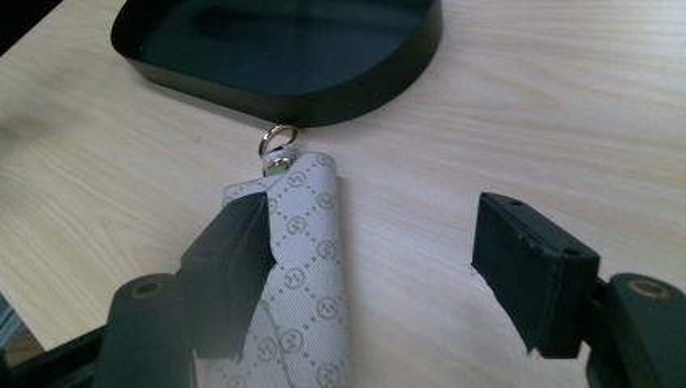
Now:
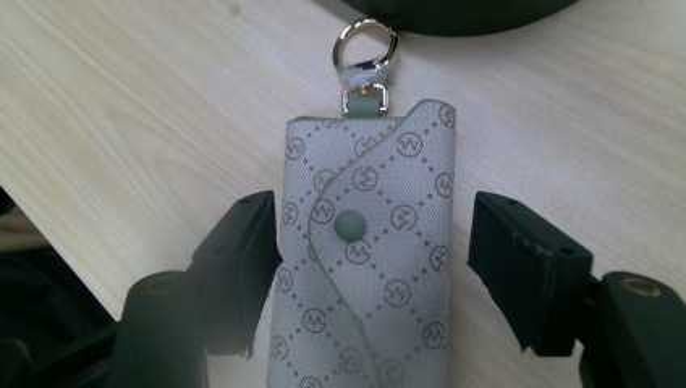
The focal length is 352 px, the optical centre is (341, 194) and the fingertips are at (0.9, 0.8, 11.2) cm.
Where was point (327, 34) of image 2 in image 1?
[256, 140]
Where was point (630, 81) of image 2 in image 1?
[449, 124]
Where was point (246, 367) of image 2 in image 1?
out of view
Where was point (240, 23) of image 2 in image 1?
[200, 146]
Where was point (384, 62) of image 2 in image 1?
[288, 144]
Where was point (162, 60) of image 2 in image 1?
[145, 180]
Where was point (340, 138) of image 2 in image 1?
[256, 189]
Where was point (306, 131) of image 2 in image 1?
[234, 191]
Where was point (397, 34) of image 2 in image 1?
[297, 128]
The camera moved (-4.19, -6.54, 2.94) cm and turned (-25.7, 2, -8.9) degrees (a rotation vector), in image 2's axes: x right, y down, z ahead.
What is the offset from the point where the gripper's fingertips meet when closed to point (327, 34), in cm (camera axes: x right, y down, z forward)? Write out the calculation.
Match in image 1: (256, 140)
Lens distortion: small
With the camera's turn undone = (256, 140) rotated by (25.7, -2, 8.9) degrees = (249, -66)
Disparity in y = -66 - 34 = -100 px
Pixels from centre = -66 - 194 = -260 px
Depth = (focal length · move down - pixels from centre · move ahead) / disparity = (352 · (-6.54) - (-260) · 2.94) / (-100) = (-2302.08 - (-764.4)) / (-100) = -1537.68 / (-100) = 15.4 cm
Right of the camera = (x - centre x) · depth / focal length = (327 - 341) · 15.4 / 352 = -0.6 cm
Down from the camera = (y - centre y) · depth / focal length = (34 - 194) · 15.4 / 352 = -7.0 cm
Offset = (right, down, depth) - fingertips = (-0.6, -7.0, 15.4) - (0.9, 0.8, 11.2) = (-1.5, -7.8, 4.2) cm
If I closed now, would that point be between the fingertips? no
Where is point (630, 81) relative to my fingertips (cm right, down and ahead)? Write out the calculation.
Match in image 1: (449, 124)
Lens distortion: small
With the camera's turn undone = (449, 124) rotated by (25.7, -2, 8.9) degrees = (482, -45)
Disparity in x = 482 - 630 = -148 px
Pixels from centre = 482 - 341 = 141 px
Depth = (focal length · move right - pixels from centre · move ahead) / disparity = (352 · (-4.19) - 141 · 2.94) / (-148) = (-1474.88 - 414.54) / (-148) = -1889.42 / (-148) = 12.8 cm
Right of the camera = (x - centre x) · depth / focal length = (630 - 341) · 12.8 / 352 = 10.5 cm
Down from the camera = (y - centre y) · depth / focal length = (81 - 194) · 12.8 / 352 = -4.1 cm
Offset = (right, down, depth) - fingertips = (10.5, -4.1, 12.8) - (0.9, 0.8, 11.2) = (9.6, -4.9, 1.6) cm
If I closed now, would that point be between the fingertips? no
